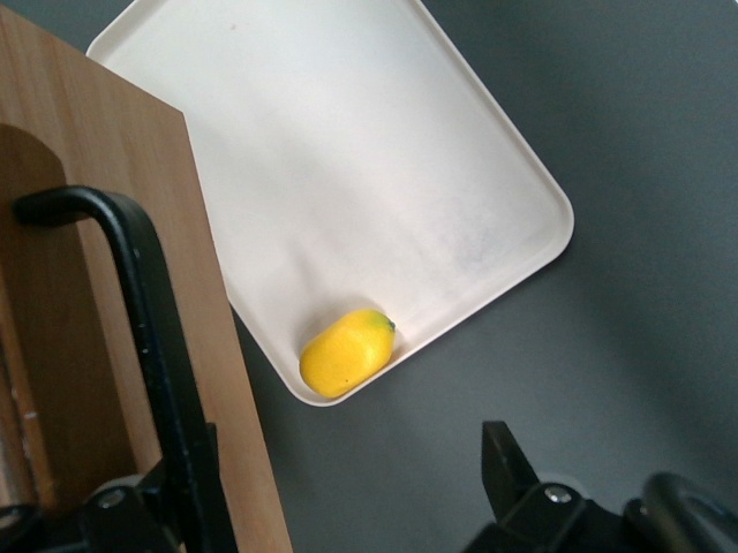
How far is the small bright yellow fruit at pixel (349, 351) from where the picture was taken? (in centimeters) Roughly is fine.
Depth: 33cm.
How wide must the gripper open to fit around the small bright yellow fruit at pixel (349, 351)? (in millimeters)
I'd say 47mm.
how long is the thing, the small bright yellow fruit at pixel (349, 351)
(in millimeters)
I'd guess 80mm.
